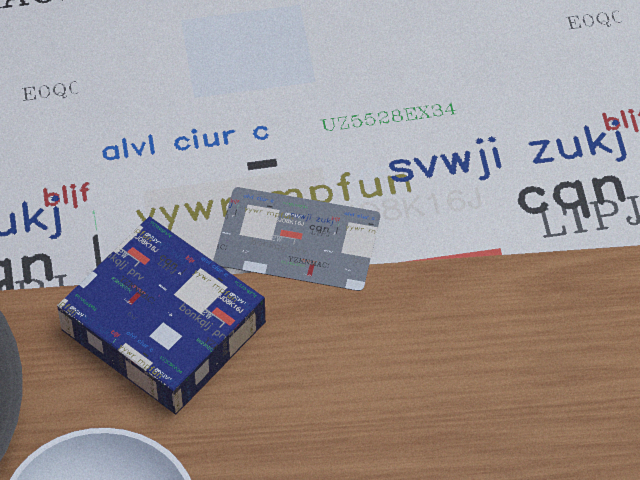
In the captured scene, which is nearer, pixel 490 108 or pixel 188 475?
pixel 188 475

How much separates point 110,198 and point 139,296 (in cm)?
9.1

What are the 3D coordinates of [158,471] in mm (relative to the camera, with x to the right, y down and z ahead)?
(-84, 120, 1212)

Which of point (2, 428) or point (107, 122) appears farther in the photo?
point (107, 122)

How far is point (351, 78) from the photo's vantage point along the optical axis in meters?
1.379

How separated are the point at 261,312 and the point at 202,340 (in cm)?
4.2

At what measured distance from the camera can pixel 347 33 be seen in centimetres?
139.7

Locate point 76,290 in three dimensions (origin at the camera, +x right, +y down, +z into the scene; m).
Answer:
(-0.132, 0.027, 1.264)

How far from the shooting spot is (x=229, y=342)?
1.257 m

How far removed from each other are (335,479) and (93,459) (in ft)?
0.419

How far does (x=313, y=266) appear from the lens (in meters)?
1.305

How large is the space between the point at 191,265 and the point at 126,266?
0.116ft

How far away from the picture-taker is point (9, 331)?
4.115 ft

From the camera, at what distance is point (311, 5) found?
140.9cm

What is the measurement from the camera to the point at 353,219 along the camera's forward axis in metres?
1.322

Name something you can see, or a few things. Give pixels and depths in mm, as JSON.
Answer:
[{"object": "box", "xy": [162, 314], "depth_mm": 1256}]

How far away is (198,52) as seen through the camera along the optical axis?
1.389 m
